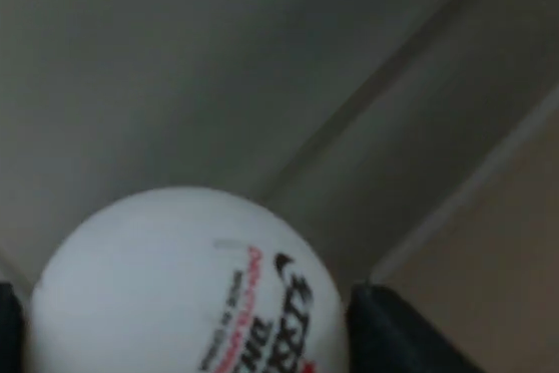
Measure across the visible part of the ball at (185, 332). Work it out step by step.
Physical span: about 3.7 cm
Edge pixels: (28, 332), (345, 332)
Apparent span = 345 - 28 = 317 px
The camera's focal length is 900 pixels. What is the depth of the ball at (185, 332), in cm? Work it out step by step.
Distance = focal length * physical span / apparent span = 900 * 3.7 / 317 = 10.5 cm
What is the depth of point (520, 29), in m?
0.210
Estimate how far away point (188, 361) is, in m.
0.096
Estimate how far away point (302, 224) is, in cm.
21.2
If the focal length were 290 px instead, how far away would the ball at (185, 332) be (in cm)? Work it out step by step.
Distance = focal length * physical span / apparent span = 290 * 3.7 / 317 = 3.4 cm
